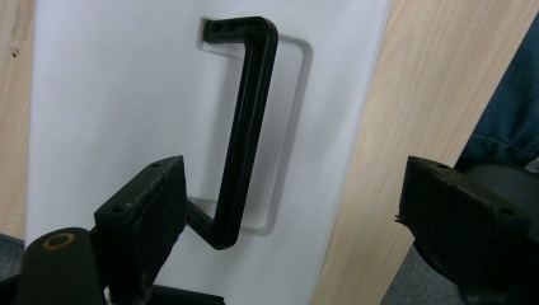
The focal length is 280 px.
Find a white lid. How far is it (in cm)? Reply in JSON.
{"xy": [127, 95], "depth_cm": 14.7}
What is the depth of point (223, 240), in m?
0.128
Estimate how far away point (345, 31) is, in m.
0.147
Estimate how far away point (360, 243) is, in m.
0.199
